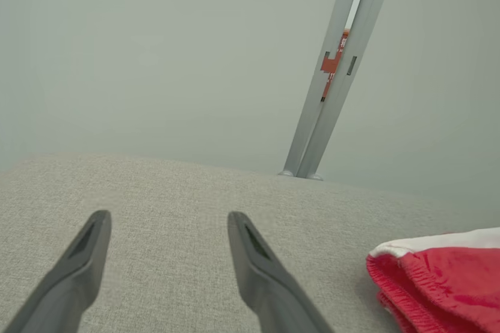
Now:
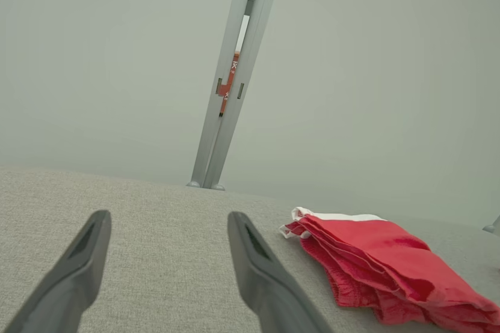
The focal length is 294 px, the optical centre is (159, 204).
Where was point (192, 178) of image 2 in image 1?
[285, 167]
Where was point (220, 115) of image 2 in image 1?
[322, 99]
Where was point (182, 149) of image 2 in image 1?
[276, 136]
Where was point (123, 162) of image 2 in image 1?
[209, 150]
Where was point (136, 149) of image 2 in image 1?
[223, 136]
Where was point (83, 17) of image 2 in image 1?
out of view
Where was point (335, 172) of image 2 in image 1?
[465, 162]
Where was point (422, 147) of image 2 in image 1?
out of view
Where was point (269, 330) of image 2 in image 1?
on the gripper
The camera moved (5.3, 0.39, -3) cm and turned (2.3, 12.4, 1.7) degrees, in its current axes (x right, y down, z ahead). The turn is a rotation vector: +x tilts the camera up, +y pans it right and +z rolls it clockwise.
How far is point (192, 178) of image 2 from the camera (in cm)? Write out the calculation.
Match in image 1: (285, 167)
Lens distortion: small
Corrected for the turn = (285, 167) rotated by (-2.3, -12.4, -1.7) degrees = (214, 178)
Shift in x = 214 - 192 = 22 px
Pixels from centre = 214 - 159 = 55 px
Depth = (focal length · move right - pixels from centre · move ahead) / shift = (294 · 5.3 - 55 · (-3)) / 22 = (1558.2 - (-165)) / 22 = 1723.2 / 22 = 78.3 cm
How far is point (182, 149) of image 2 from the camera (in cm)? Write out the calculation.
Match in image 1: (276, 136)
Lens distortion: small
Corrected for the turn = (276, 136) rotated by (-2.3, -12.4, -1.7) degrees = (205, 150)
Shift in x = 205 - 182 = 23 px
Pixels from centre = 205 - 159 = 46 px
Depth = (focal length · move right - pixels from centre · move ahead) / shift = (294 · 5.3 - 46 · (-3)) / 23 = (1558.2 - (-138)) / 23 = 1696.2 / 23 = 73.7 cm
